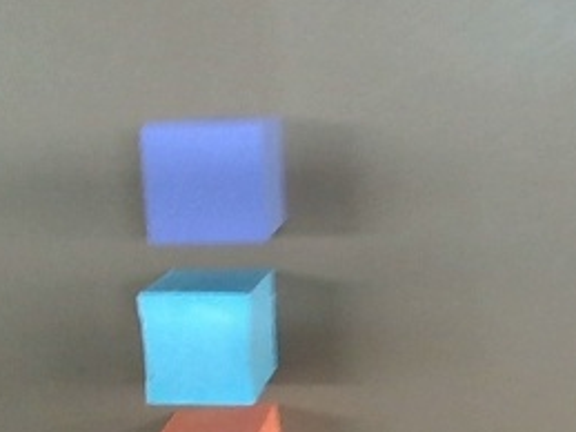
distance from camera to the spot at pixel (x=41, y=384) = 537 millimetres.
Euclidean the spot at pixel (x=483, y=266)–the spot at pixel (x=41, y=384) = 275 millimetres.
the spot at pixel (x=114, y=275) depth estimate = 516 millimetres.
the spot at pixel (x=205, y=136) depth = 425 millimetres.
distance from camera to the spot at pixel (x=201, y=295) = 447 millimetres.
